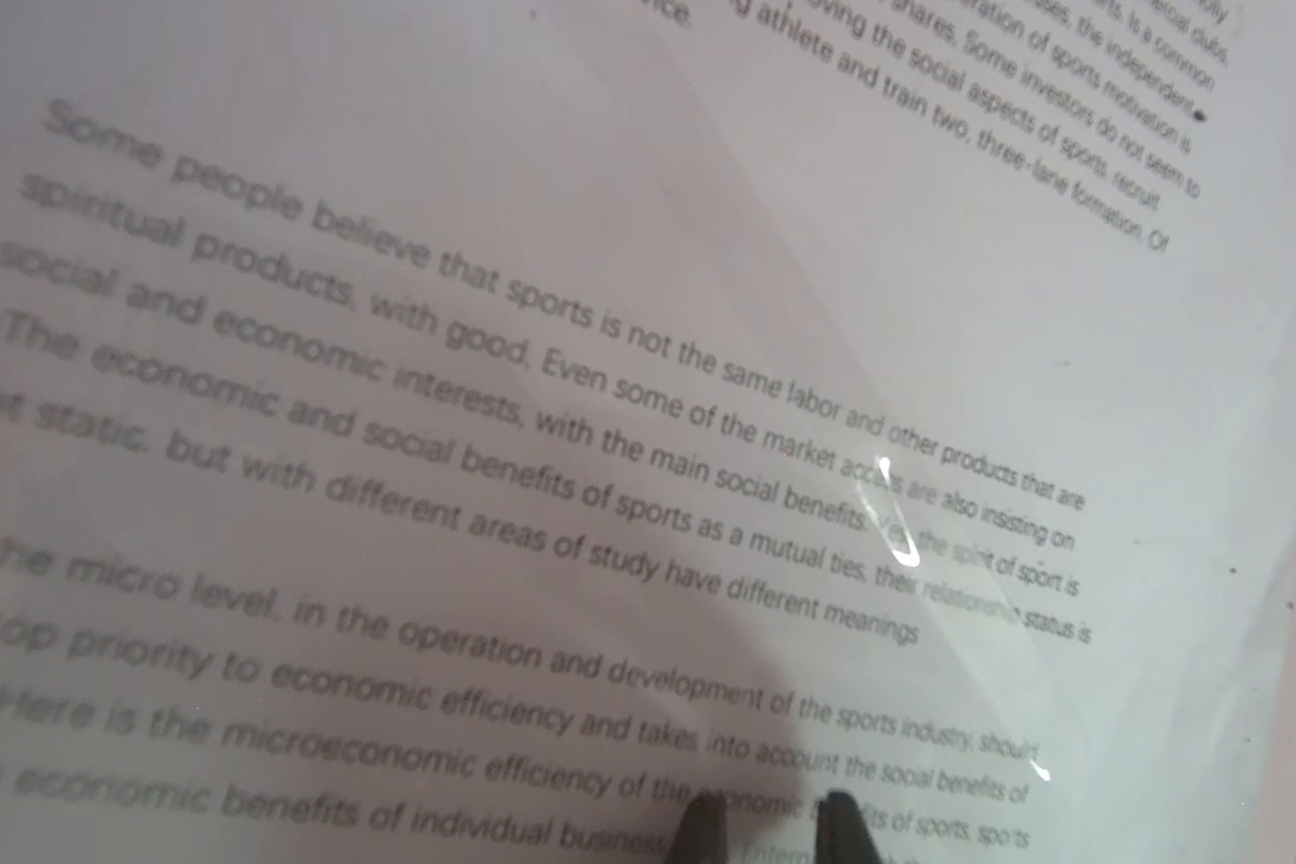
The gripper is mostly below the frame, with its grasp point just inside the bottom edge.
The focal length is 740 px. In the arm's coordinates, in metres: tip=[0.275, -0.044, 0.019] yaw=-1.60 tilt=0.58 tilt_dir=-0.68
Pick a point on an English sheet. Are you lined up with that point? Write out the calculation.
English sheet: pixel (495, 174)
Spot straight below the gripper: (722, 810)
Error right in the image ≈ -0.029 m
Error up in the image ≈ 0.080 m
Image right, in the arm's axes = (cos(yaw), sin(yaw)) = (cos(-1.60), sin(-1.60)) = (-0.029, -1.000)
Image up, in the arm's axes = (-sin(yaw), cos(yaw)) = (1.000, -0.029)
Move = error right × image right + error up × image up = -0.029 × (-0.029, -1.000) + 0.080 × (1.000, -0.029) = (0.081, 0.027) m
Target = tip + move = (0.275, -0.044) + (0.081, 0.027) = (0.356, -0.017) m
Distance to move = √(0.081² + 0.027²) = 0.085 m
Lined up (within 0.02 m)? 0.085 ≥ 0.02, so no
